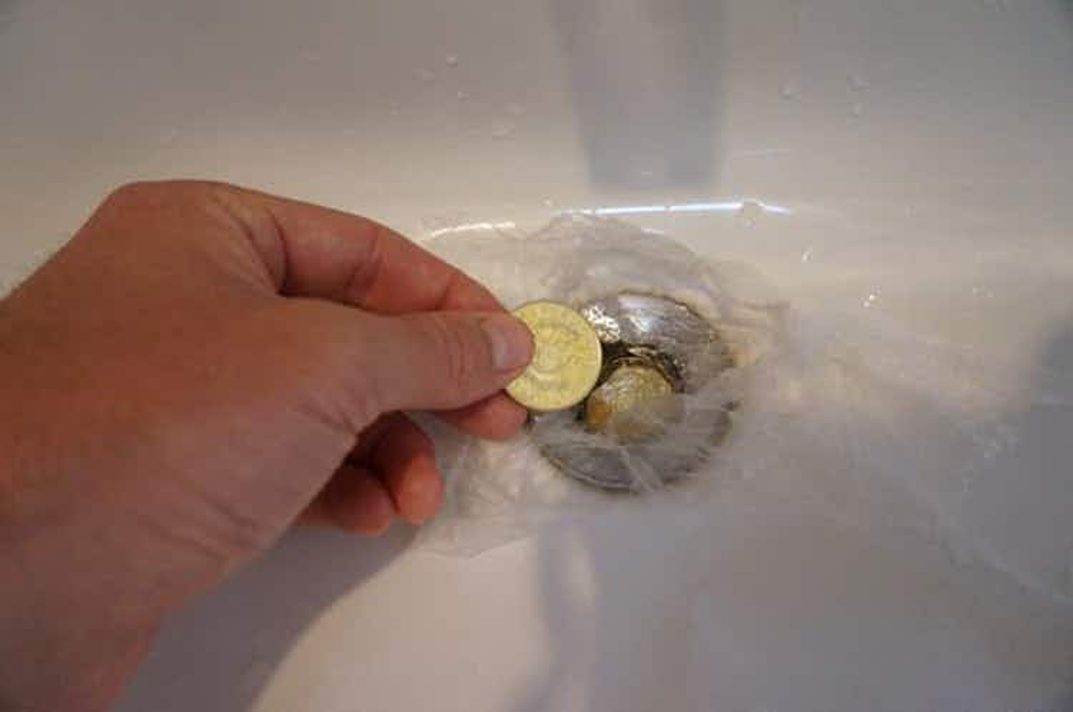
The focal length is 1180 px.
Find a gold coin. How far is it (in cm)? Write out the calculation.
Location: (557, 358)
Opposite edges: (552, 409), (561, 305)
Size in pixels = √((561 - 552)² + (409 - 305)²) = 104 px
Actual size ≈ 2.4 cm
Depth = focal length · actual size / size in pixels = 1180 · 2.4 / 104 = 27.2 cm
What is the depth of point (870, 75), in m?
0.267
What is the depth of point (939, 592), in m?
0.253
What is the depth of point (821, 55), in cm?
26.5
